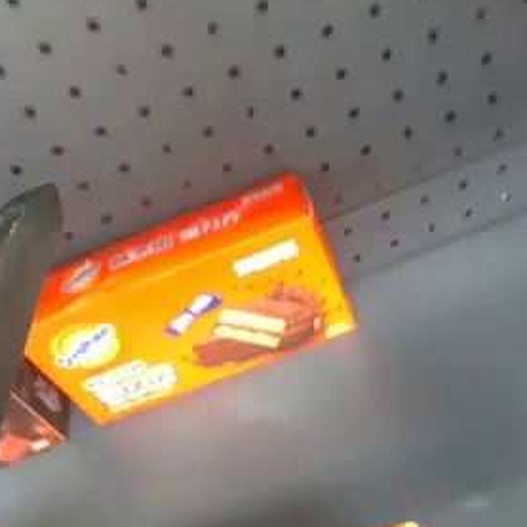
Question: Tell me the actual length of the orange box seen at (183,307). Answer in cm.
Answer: 17.1

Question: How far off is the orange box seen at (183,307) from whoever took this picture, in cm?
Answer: 33.4

